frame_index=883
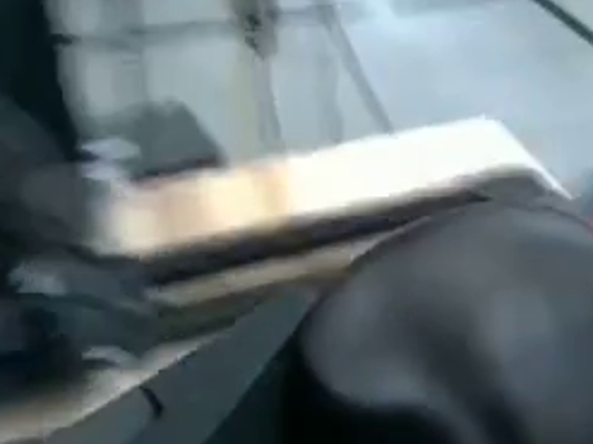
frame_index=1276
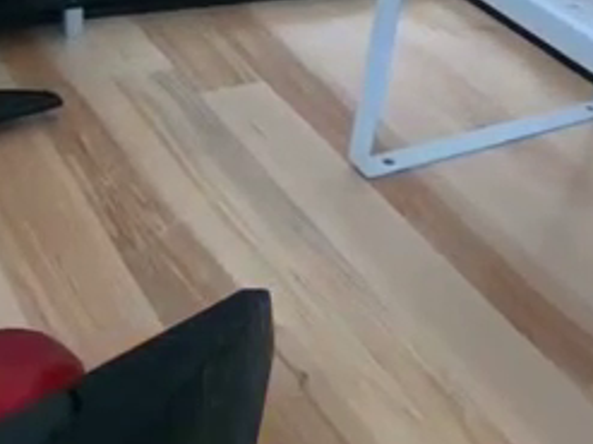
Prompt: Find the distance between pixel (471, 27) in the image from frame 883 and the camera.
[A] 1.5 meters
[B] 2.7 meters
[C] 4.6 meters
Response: B

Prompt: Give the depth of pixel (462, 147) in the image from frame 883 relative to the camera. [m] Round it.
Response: 0.6 meters

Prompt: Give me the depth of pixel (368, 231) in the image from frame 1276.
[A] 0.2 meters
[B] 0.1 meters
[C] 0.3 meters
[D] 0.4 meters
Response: D

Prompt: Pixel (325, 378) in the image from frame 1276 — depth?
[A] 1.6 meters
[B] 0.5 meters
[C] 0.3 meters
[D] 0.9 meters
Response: C

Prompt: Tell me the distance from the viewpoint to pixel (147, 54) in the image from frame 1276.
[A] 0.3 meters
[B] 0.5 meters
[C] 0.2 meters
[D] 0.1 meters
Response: B

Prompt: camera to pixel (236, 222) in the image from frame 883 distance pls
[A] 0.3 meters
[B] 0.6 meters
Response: B

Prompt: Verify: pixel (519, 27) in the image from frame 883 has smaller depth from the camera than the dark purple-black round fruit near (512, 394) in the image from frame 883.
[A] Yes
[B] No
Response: B

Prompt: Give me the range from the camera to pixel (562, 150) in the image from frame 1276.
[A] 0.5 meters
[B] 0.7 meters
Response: A

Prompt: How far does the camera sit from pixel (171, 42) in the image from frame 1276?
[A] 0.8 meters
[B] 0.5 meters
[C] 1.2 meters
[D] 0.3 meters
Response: B

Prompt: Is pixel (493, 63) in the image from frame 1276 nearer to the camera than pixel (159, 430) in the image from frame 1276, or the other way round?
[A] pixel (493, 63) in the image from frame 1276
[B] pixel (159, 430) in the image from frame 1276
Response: B

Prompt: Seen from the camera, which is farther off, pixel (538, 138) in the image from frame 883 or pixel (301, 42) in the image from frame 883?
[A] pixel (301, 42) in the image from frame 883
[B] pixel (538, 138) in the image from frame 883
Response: A

